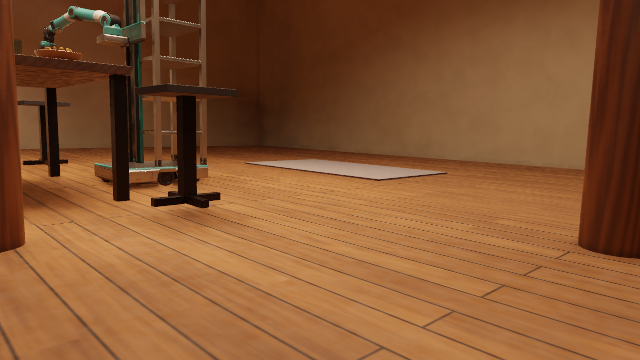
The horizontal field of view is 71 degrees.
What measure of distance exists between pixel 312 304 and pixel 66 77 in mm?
2362

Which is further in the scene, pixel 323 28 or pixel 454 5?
pixel 323 28

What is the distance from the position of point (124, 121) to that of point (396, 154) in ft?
17.950

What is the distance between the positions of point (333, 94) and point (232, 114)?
8.156ft

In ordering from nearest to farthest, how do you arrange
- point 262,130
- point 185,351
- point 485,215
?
point 185,351 < point 485,215 < point 262,130

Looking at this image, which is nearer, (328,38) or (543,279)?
(543,279)

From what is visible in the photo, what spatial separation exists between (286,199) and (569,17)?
470.6 cm

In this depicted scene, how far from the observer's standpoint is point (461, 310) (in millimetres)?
1116

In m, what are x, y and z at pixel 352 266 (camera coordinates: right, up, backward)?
(0.105, -0.280, -1.450)

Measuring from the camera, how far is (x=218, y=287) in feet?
4.060

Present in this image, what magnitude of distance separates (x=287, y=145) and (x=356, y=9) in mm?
3091

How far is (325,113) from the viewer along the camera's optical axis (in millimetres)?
8604

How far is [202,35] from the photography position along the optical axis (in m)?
3.292

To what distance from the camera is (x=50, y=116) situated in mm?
3562

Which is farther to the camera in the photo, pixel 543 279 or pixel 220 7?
pixel 220 7

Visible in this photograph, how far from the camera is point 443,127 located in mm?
6783

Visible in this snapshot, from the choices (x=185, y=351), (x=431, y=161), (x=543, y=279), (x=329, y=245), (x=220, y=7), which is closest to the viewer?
(x=185, y=351)

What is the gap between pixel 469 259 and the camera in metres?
1.557

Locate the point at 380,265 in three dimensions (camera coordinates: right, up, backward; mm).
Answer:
(198, -280, -1467)

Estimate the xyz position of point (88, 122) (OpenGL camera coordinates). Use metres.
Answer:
(-3.988, 0.990, -7.708)

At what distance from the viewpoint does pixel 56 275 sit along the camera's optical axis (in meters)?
1.306

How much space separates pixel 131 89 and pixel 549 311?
3191 millimetres

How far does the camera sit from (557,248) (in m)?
1.729
